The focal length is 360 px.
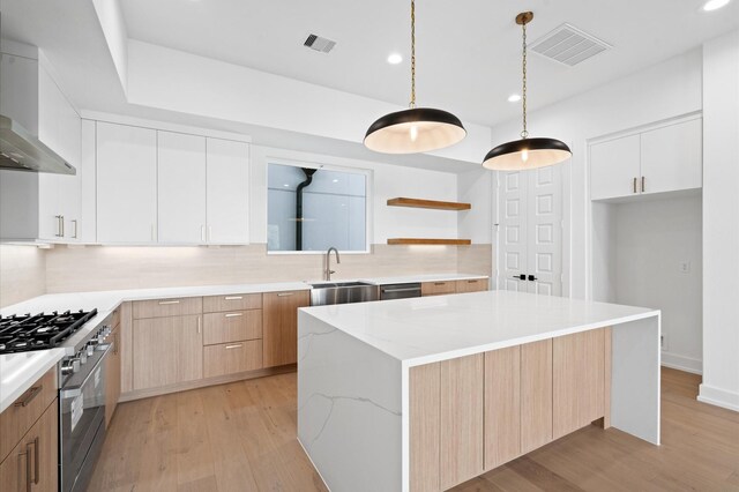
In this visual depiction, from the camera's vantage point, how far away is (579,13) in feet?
8.66

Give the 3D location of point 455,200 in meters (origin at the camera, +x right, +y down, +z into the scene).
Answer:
(1.35, -0.71, 5.69)

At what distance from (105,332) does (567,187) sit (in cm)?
451

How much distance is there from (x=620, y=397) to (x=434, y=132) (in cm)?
222

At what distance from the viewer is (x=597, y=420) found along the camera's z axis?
2.60 metres

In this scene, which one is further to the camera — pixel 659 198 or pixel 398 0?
pixel 659 198

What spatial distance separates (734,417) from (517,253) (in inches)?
97.8

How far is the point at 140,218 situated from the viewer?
10.6 feet

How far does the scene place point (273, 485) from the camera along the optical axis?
77.5 inches

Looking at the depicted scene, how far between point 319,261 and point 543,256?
275 cm

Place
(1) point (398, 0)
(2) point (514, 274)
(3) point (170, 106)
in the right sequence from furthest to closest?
(2) point (514, 274) → (3) point (170, 106) → (1) point (398, 0)

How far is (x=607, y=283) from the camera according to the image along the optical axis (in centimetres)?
429

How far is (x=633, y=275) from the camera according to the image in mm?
4242

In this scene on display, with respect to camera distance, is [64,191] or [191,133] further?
[191,133]

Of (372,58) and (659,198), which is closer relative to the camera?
(372,58)

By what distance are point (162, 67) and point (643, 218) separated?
5092 millimetres

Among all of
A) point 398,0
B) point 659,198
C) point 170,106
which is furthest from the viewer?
point 659,198

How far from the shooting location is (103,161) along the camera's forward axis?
121 inches

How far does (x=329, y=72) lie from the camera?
347cm

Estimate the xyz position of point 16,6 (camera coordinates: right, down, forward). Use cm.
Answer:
(-172, -117, 177)

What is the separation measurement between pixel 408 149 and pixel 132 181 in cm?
251

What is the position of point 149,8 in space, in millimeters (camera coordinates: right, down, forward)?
(-1537, -1658, 2539)

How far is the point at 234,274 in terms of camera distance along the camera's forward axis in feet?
12.9
